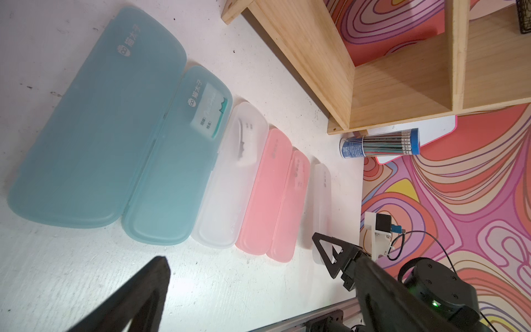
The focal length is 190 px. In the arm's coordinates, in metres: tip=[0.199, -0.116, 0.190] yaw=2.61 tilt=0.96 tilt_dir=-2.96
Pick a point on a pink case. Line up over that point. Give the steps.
Pink case: pixel (255, 239)
Where the gripper would land: (159, 222)
Gap right in the picture ≈ 0.151 m
Gap up in the picture ≈ -0.049 m
Picture right, in the arm's axes = (cos(yaw), sin(yaw)) = (cos(2.61), sin(2.61)) = (-0.862, 0.507)
Picture up, in the arm's axes = (-sin(yaw), cos(yaw)) = (-0.507, -0.862)
Move = gap right * picture right + gap up * picture up = 0.151 * (-0.862, 0.507) + (-0.049) * (-0.507, -0.862) = (-0.105, 0.119) m
Goal = tip + move = (0.199, -0.116) + (-0.105, 0.119) = (0.094, 0.003) m
Length of the move = sqrt((-0.105)^2 + 0.119^2) = 0.159 m
Already lined up (within 0.02 m)? 0.159 >= 0.02, so no
